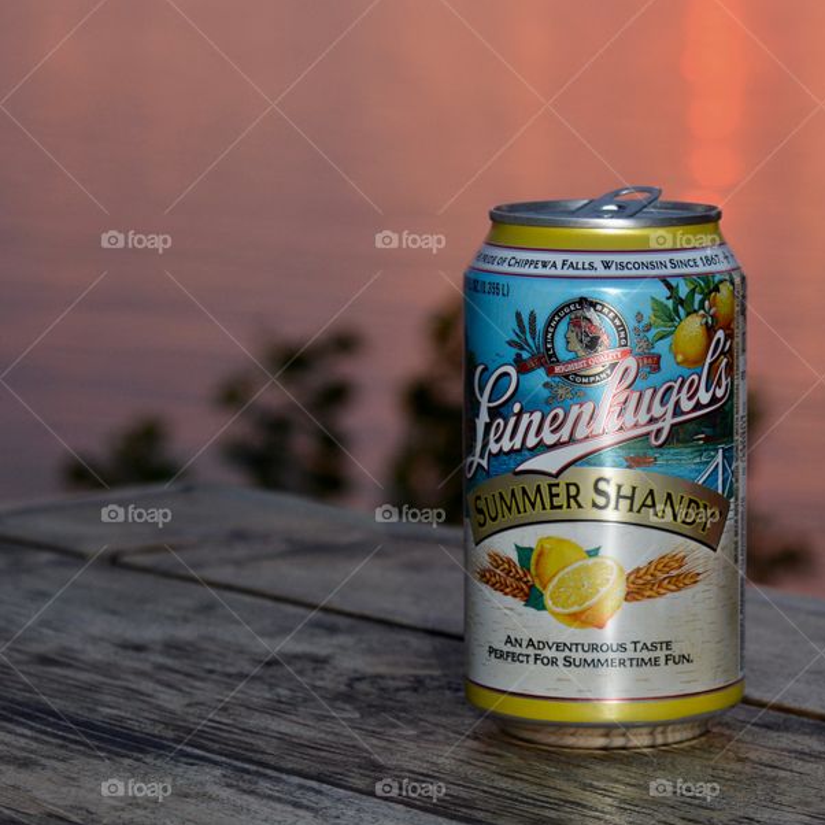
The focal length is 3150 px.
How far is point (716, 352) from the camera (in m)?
0.725
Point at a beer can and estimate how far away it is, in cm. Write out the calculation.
Position in the image: (602, 470)
Edge pixels: (602, 196), (602, 743)
Size in pixels = 743 - 196 = 547 px
Actual size ≈ 12.5 cm
Depth = focal length × actual size / size in pixels = 3150 × 12.5 / 547 = 72.0 cm
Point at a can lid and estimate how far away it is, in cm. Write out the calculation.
Position in the image: (607, 210)
Edge pixels: (489, 214), (718, 208)
Size in pixels = √((718 - 489)² + (214 - 208)²) = 229 px
Actual size ≈ 5.3 cm
Depth = focal length × actual size / size in pixels = 3150 × 5.3 / 229 = 72.9 cm
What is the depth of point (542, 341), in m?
0.715
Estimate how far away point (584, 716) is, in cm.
71.4
